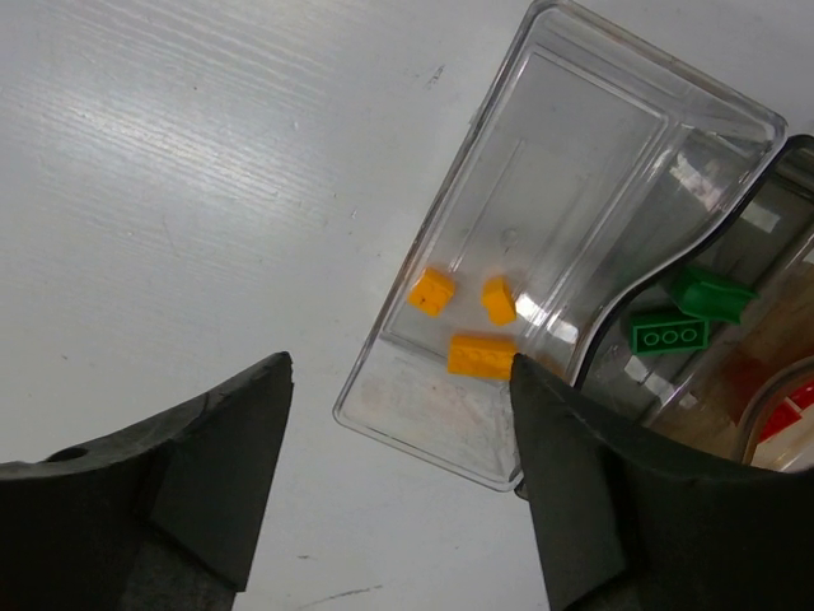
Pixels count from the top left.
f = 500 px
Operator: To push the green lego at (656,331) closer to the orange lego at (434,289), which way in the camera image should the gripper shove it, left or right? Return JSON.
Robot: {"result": "left"}
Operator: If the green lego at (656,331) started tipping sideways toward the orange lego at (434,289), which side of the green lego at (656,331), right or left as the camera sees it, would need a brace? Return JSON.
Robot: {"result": "left"}
